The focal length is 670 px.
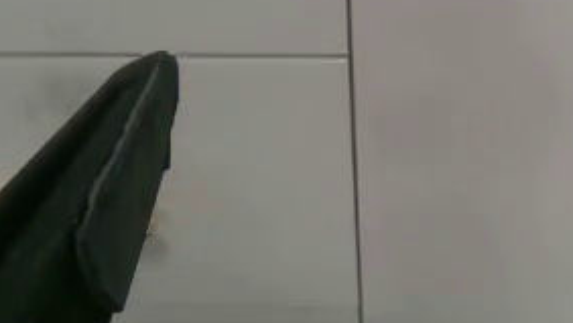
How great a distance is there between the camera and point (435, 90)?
0.411 metres

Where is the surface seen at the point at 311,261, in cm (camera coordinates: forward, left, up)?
(52.6, -2.1, -7.6)

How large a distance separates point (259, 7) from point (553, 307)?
1.162 ft

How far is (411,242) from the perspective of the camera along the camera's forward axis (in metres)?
0.504

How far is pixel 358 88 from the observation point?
415 mm

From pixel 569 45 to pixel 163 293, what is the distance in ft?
1.213

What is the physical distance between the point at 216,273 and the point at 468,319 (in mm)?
212

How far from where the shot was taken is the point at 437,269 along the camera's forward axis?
520 mm

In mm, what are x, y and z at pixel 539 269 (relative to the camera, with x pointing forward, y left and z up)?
(511, -199, -85)

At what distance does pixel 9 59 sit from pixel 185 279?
0.219 metres

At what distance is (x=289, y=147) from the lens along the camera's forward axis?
0.451 m

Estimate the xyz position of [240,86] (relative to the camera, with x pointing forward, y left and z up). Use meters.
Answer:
(0.421, 0.027, 0.048)

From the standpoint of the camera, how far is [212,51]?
16.00 inches

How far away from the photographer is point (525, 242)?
1.618 ft

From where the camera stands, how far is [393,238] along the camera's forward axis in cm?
50.3

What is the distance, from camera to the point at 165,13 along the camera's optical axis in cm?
39.3

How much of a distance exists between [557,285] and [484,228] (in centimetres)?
9.2

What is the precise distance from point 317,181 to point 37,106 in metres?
0.187
